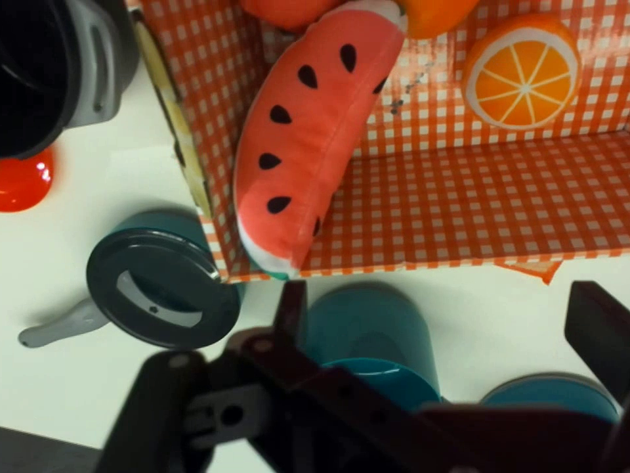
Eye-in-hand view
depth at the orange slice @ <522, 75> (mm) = 227
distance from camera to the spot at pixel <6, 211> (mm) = 351
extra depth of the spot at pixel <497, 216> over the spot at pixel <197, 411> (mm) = 140
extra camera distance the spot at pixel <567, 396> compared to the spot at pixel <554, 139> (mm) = 104
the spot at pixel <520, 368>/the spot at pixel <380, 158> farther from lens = spot at pixel <520, 368>
